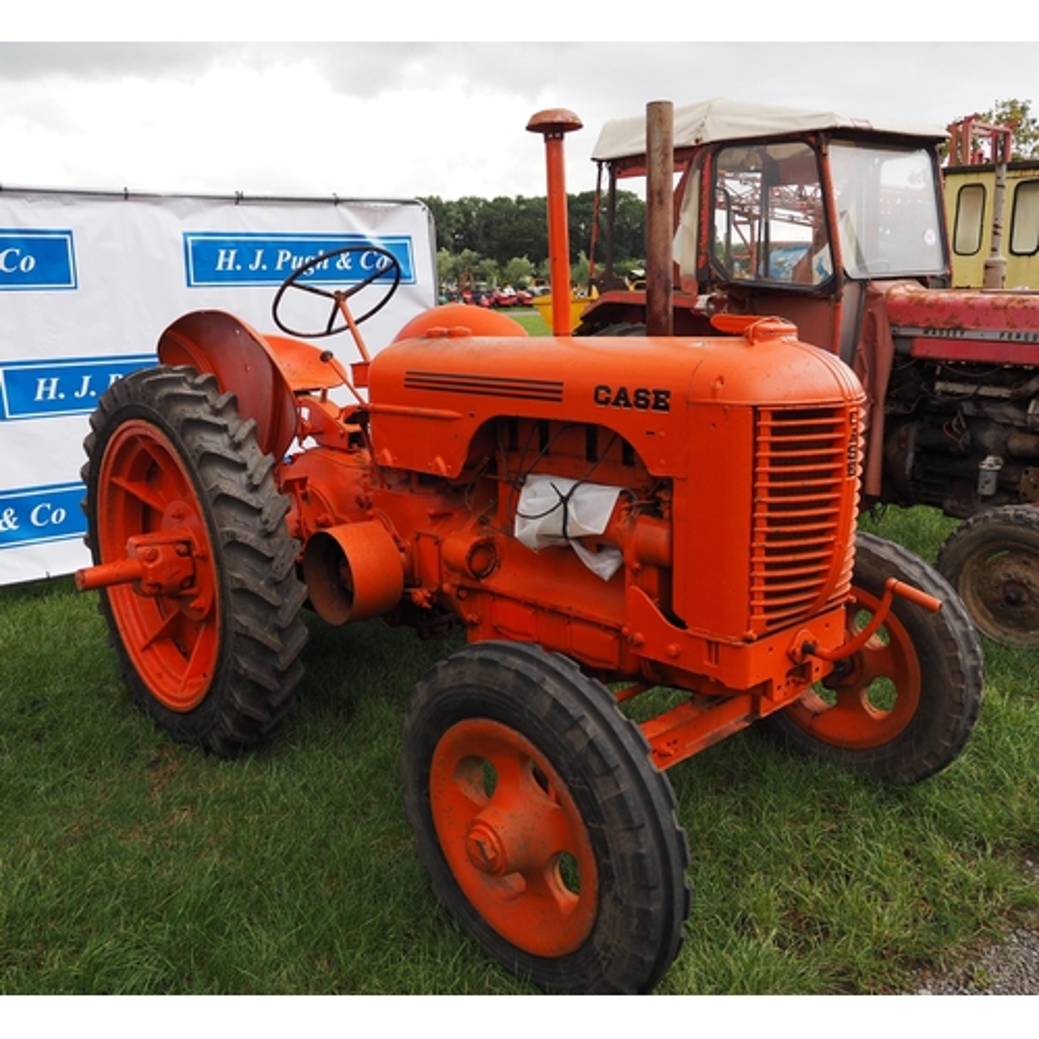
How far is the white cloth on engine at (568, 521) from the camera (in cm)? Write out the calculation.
Endpoints: (514, 517), (611, 517)
Real span: about 25.5 cm
Span in the image = 611 - 514 = 97 px
Focal length: about 960 px
Distance = focal length * real span / span in the image = 960 * 25.5 / 97 = 252.4 cm
